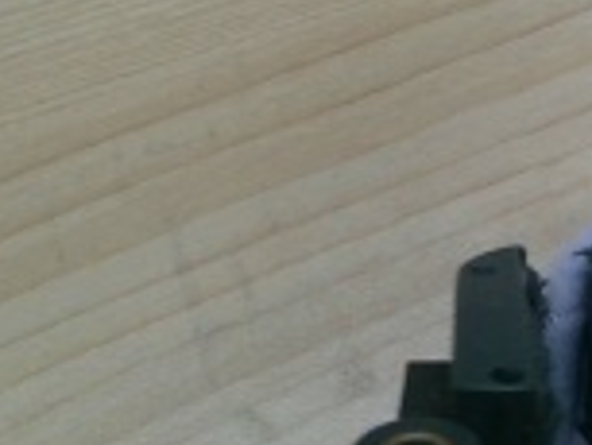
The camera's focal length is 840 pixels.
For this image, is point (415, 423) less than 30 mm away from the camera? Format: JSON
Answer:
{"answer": false}
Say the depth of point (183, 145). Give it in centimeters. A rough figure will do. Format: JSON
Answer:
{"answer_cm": 16}
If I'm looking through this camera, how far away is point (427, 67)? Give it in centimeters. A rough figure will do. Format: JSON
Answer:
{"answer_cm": 15}
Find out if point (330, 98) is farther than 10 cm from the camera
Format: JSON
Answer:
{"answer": true}
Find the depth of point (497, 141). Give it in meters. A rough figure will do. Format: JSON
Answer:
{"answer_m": 0.14}
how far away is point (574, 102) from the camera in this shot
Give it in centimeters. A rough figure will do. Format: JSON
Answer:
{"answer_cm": 14}
